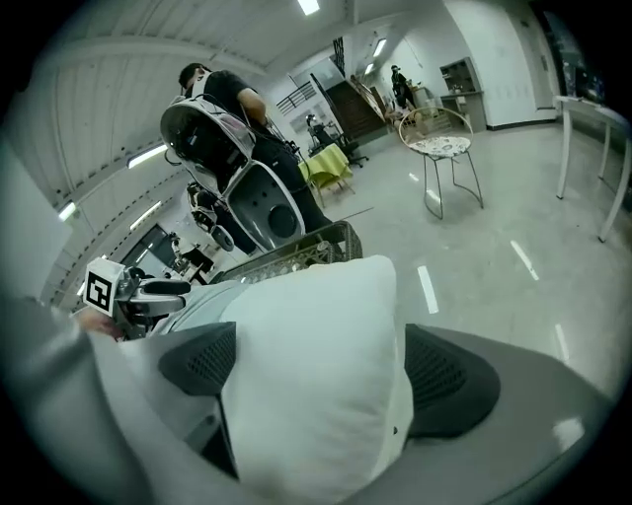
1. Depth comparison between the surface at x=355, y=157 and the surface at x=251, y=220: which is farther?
the surface at x=355, y=157
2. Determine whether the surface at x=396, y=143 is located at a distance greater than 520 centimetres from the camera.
no
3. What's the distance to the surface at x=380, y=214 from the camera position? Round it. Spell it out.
one hundred thirty-six centimetres
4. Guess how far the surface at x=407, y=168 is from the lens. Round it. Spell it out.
one hundred sixty-eight centimetres
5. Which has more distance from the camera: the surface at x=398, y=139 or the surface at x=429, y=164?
the surface at x=398, y=139
